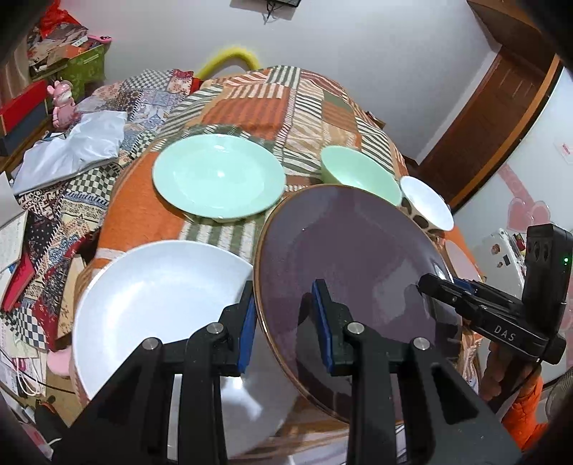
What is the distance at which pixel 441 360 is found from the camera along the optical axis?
53 mm

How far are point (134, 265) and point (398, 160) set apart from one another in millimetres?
695

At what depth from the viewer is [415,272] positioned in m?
0.177

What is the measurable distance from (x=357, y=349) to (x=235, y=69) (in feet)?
5.310

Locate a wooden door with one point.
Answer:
(495, 114)

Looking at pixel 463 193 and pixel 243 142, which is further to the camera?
pixel 463 193

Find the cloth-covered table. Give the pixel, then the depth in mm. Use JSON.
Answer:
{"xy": [258, 106], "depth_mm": 436}

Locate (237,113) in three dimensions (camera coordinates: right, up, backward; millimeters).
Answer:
(-102, 245, -403)

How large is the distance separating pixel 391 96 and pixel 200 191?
1.934 meters

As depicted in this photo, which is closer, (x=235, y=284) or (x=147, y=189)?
(x=235, y=284)

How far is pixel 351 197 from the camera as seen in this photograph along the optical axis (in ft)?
0.586

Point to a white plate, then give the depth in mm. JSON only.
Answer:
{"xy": [154, 304], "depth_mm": 158}

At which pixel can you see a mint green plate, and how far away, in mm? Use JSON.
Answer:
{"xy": [218, 178], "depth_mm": 281}

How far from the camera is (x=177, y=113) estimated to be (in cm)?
46.8

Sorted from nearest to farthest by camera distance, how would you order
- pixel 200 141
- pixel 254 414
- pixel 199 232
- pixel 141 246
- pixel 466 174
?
1. pixel 254 414
2. pixel 141 246
3. pixel 199 232
4. pixel 200 141
5. pixel 466 174

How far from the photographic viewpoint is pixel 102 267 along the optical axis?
153mm

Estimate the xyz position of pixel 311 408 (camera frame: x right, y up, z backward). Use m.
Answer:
(0.020, -0.145, -0.136)

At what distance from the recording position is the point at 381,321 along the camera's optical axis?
136 mm

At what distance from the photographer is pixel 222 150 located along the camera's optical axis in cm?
32.0

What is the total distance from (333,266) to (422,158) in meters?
2.588

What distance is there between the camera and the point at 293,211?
0.146 m

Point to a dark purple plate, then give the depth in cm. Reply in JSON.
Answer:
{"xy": [357, 258], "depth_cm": 15.9}
